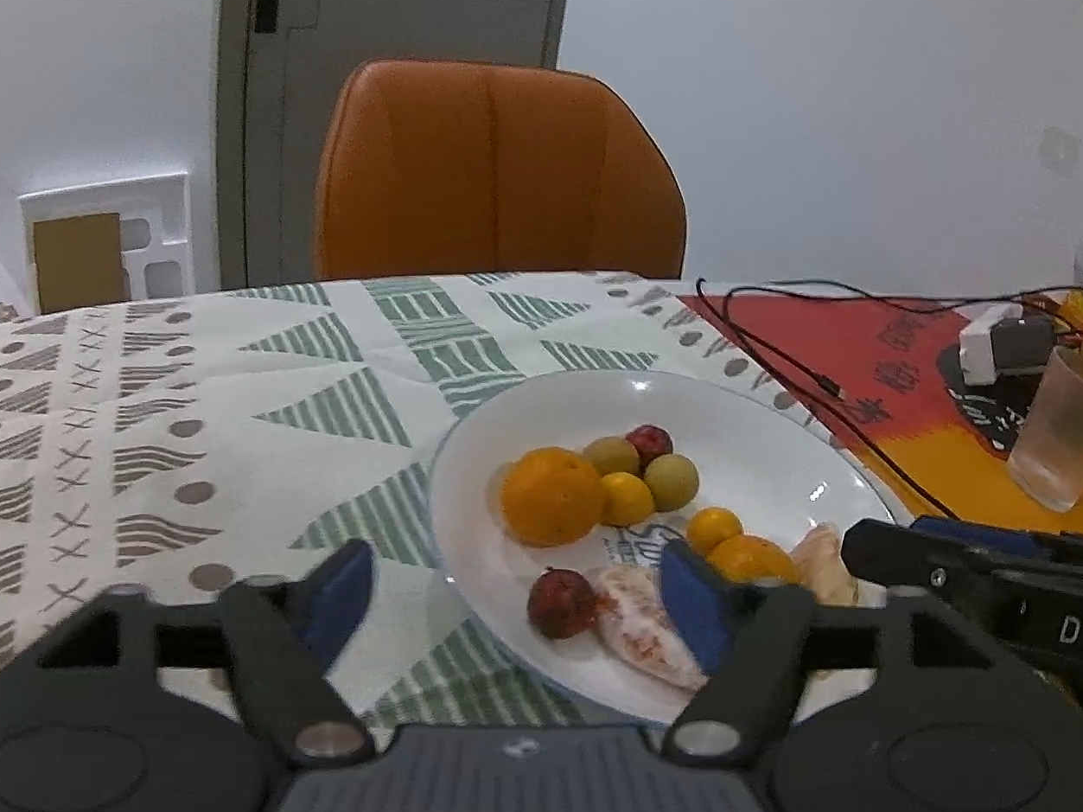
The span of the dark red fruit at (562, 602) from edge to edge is 2.6cm.
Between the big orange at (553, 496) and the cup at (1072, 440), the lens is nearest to the big orange.
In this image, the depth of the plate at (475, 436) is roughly 27.8cm.
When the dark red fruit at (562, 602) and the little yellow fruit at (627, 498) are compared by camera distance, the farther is the little yellow fruit.
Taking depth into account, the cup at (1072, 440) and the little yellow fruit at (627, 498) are 35.1cm apart.
